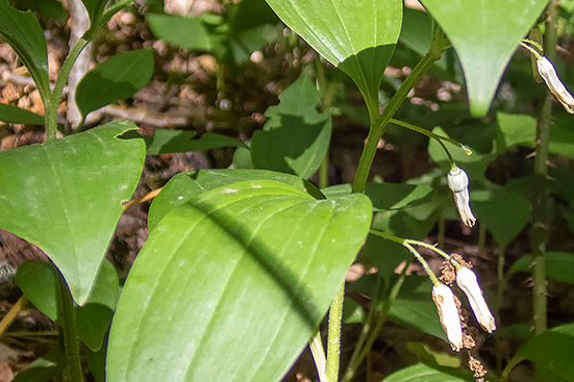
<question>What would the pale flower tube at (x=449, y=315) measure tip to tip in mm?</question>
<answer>20 millimetres.</answer>
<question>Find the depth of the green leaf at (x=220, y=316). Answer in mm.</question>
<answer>217 millimetres.</answer>
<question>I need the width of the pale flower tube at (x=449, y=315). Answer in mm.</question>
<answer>6 millimetres.</answer>
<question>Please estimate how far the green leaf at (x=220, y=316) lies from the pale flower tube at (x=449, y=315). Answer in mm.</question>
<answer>75 millimetres.</answer>
